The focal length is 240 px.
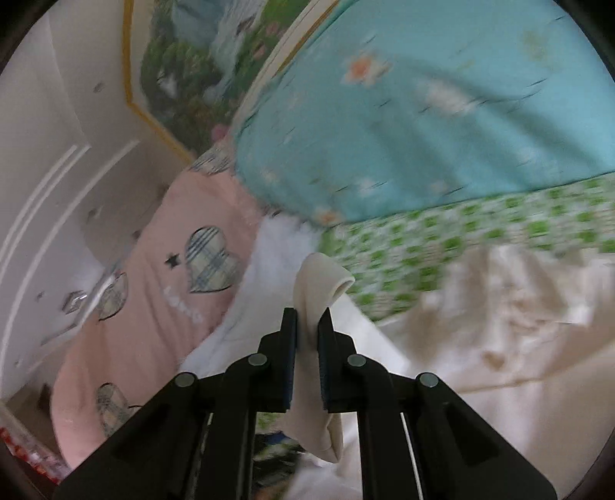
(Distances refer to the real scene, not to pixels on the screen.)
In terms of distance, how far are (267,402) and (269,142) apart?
1.844 feet

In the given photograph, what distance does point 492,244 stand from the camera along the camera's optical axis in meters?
0.27

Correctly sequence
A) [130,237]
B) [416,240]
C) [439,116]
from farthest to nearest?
[130,237] > [416,240] > [439,116]

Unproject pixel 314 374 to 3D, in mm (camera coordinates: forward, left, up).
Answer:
(99, -4, -56)

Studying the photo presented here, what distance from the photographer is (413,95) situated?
257 mm

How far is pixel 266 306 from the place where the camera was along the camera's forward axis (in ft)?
2.14

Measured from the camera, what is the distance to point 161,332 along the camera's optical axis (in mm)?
541

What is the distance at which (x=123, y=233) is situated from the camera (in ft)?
6.77

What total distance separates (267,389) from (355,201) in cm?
48.2

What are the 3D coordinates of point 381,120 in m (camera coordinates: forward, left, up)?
(0.321, -0.122, 0.212)

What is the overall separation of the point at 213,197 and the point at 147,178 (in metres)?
2.04

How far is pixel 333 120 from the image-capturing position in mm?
374

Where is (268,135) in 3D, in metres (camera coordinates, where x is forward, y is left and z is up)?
(0.511, 0.086, 0.282)

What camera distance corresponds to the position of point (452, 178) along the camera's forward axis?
1.078 feet

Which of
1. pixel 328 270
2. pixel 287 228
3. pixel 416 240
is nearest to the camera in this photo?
pixel 328 270

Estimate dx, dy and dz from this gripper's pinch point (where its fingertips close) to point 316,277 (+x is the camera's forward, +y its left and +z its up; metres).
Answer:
(0.000, -0.005, 0.023)

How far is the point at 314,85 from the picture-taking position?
13.27 inches

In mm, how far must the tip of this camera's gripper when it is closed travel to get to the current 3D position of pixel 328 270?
30

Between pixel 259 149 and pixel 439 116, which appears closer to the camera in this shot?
pixel 439 116

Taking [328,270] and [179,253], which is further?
[179,253]

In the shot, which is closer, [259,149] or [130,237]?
[259,149]

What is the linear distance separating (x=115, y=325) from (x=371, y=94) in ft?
2.53

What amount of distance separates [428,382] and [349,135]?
0.41 meters

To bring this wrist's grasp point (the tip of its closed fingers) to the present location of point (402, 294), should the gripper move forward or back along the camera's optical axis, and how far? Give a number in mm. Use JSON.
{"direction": "forward", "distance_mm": 248}

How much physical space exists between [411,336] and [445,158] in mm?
281

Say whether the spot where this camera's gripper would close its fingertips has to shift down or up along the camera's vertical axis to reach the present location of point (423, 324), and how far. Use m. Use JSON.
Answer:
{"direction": "down", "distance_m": 0.067}

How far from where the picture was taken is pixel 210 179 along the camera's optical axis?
71.2 centimetres
